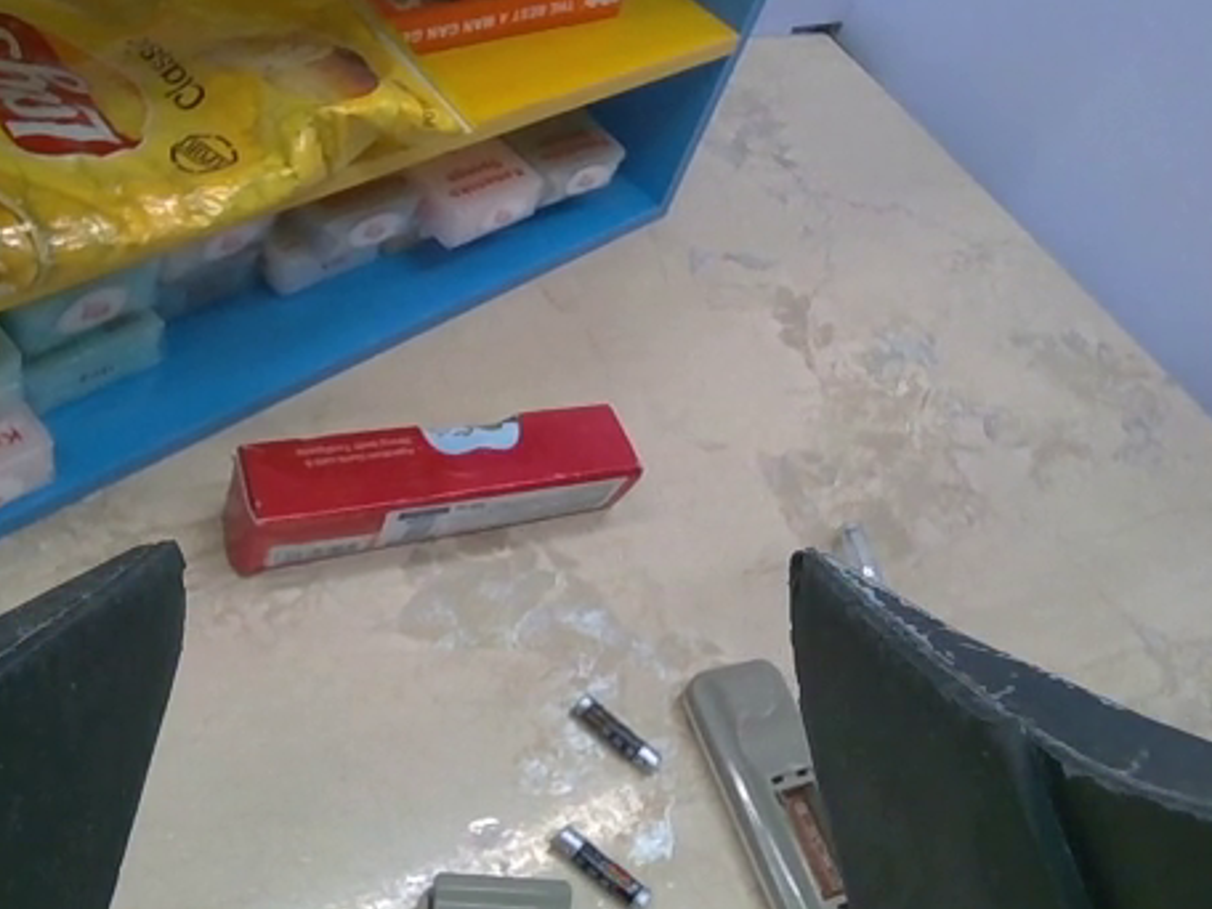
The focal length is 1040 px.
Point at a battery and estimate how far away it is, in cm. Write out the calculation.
Location: (567, 841)
Endpoints: (559, 832), (644, 904)
Apparent size = sqrt((644 - 559)^2 + (904 - 832)^2) = 111 px
Real size ≈ 4.2 cm
Distance = focal length * real size / apparent size = 1040 * 4.2 / 111 = 39.4 cm
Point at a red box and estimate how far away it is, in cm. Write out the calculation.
Location: (354, 490)
Endpoints: (223, 513), (626, 439)
Apparent size = sqrt((626 - 223)^2 + (513 - 439)^2) = 410 px
Real size ≈ 18.9 cm
Distance = focal length * real size / apparent size = 1040 * 18.9 / 410 = 47.9 cm
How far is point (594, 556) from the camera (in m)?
0.509
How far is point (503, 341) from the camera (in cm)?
58.8
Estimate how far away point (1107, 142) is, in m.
0.805
